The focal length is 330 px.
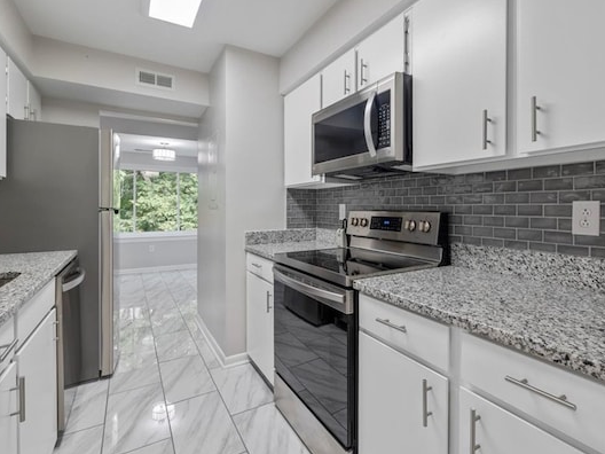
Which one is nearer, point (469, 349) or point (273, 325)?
point (469, 349)

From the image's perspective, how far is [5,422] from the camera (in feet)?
3.42

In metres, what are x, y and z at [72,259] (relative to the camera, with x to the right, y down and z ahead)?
(-1.40, 0.20, 2.11)

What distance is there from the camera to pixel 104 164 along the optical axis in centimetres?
227

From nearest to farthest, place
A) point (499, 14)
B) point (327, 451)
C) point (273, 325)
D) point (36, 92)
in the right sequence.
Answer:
1. point (499, 14)
2. point (327, 451)
3. point (273, 325)
4. point (36, 92)

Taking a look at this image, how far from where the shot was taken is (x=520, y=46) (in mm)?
1026

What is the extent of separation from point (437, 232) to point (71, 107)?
322 centimetres

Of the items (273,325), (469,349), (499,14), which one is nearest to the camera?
(469,349)

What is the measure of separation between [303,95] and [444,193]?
126 cm

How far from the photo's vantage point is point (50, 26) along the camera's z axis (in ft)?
7.64

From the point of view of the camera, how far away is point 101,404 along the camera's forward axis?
210 cm

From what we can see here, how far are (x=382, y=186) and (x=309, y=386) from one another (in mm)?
1254

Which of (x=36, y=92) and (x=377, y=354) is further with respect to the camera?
(x=36, y=92)

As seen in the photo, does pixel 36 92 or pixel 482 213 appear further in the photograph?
pixel 36 92

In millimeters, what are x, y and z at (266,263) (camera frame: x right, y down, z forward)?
(-229, 237, 2171)

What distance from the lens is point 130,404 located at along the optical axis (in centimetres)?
209

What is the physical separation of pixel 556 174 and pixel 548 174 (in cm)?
3

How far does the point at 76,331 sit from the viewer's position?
7.37 feet

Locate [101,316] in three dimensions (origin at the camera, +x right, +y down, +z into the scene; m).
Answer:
(-1.35, 0.61, 2.33)

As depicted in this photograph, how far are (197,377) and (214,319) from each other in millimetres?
500

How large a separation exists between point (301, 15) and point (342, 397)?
2199 millimetres

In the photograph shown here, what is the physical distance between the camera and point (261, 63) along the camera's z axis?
2.59m

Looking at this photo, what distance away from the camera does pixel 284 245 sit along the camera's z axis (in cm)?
250
